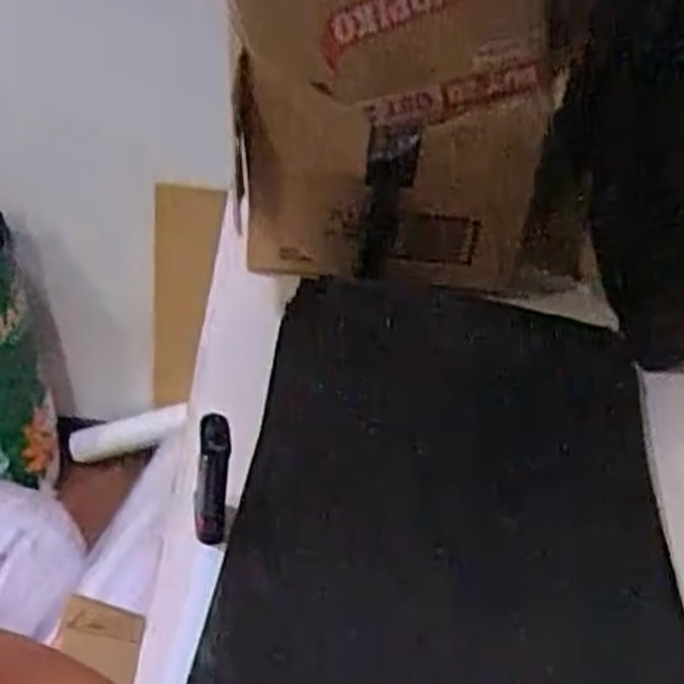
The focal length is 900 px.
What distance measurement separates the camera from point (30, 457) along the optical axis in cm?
172.7

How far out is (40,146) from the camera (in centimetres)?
156.5

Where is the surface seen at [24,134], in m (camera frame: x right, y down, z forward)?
(-0.556, -0.363, 1.566)

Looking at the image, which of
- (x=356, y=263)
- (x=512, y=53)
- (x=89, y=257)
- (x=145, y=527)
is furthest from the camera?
(x=89, y=257)

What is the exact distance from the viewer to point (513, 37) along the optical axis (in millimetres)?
735

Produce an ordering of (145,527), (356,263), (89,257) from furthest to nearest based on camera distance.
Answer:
(89,257)
(145,527)
(356,263)

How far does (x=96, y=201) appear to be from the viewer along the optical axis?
1663 mm

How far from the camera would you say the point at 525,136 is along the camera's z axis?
2.573ft

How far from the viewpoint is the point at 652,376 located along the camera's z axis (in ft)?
2.74

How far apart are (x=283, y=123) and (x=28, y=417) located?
0.98 metres

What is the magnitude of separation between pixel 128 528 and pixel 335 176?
0.83m

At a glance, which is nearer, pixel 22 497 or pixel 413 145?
pixel 413 145

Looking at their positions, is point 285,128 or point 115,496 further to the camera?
point 115,496

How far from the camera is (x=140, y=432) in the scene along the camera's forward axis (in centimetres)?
174.5

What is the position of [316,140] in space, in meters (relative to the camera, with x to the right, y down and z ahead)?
(-0.026, -0.197, 0.893)

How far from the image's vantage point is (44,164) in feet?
5.35

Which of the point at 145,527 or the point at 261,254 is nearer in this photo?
the point at 261,254

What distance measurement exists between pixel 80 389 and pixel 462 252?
1.13 m

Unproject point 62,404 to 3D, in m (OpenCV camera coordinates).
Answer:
(-0.567, 0.127, 1.804)

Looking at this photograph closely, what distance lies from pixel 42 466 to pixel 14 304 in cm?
41.0

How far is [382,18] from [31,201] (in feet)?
3.56

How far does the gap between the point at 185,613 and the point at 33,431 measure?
493mm

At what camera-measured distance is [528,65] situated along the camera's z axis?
744 mm
